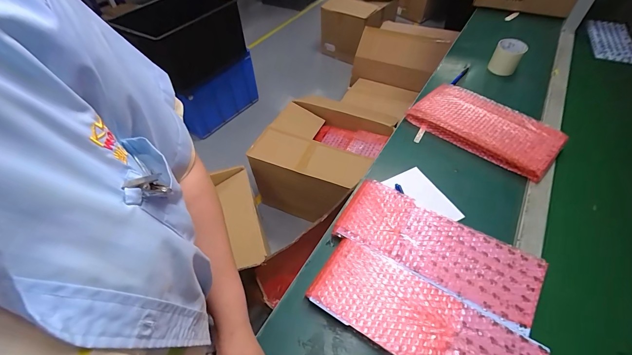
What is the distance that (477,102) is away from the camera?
2.365 feet

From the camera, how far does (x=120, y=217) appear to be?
181 mm

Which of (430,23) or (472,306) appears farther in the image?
(430,23)

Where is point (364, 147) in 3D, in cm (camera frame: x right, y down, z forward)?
(21.7, -13.3, 127.3)

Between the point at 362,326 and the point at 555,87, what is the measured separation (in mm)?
888

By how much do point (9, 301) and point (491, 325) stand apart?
50.1 cm

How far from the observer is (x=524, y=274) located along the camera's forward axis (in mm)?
445

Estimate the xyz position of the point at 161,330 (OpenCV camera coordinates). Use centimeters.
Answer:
(-11.1, 11.0, 20.6)

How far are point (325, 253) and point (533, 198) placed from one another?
0.431m

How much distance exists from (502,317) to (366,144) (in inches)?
36.64

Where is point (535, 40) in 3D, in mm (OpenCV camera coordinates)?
(784, -491, 1025)

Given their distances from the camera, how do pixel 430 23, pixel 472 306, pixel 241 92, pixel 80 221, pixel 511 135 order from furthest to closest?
pixel 430 23
pixel 241 92
pixel 511 135
pixel 472 306
pixel 80 221

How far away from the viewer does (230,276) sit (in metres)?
0.378

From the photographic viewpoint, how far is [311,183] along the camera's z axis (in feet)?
3.800

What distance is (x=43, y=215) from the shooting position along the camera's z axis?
0.147 m

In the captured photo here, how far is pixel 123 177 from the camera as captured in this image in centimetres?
20.1

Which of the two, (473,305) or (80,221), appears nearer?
(80,221)

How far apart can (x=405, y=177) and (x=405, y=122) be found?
0.609ft

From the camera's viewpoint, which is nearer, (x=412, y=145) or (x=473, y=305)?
(x=473, y=305)

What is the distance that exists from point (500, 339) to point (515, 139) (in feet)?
1.418

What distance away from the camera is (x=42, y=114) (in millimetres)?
156

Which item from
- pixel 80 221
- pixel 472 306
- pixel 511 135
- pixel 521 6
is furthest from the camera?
pixel 521 6

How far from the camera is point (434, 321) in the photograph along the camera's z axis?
0.413 meters
